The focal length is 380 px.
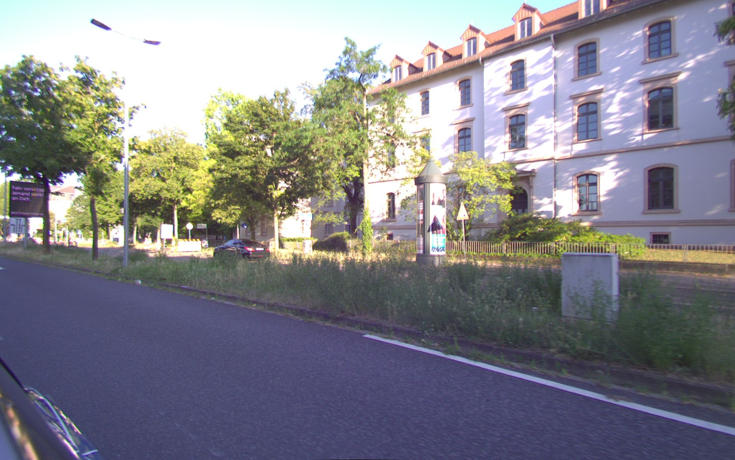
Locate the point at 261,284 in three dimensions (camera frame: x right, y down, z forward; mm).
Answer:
(-2343, 1264, 8893)

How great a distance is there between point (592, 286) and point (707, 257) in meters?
15.9

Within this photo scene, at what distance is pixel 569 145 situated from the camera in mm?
23174

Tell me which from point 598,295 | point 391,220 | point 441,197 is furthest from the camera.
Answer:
point 391,220

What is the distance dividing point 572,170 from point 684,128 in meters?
5.41

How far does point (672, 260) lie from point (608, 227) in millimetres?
6027

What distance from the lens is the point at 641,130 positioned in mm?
20790

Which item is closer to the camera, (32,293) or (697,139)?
(32,293)

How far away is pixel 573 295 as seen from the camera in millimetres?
5005

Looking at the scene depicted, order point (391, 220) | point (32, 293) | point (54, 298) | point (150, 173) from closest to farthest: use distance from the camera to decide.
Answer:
point (54, 298) → point (32, 293) → point (391, 220) → point (150, 173)

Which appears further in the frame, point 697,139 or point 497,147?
point 497,147

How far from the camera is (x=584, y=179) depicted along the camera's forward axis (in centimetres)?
2809

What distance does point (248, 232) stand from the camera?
49041 mm

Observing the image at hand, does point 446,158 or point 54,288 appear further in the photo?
point 446,158

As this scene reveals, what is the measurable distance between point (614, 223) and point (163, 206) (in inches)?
2023

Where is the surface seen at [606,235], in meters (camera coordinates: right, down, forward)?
(12.04, 0.34, 18.80)

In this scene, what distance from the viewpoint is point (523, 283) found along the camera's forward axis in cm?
635

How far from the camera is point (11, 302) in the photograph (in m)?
8.65

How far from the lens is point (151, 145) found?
18085 mm

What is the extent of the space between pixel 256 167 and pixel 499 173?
54.8ft

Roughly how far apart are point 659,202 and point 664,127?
671cm

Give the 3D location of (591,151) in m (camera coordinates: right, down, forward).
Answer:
(13.41, -4.38, 22.30)

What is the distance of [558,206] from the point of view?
23510 mm
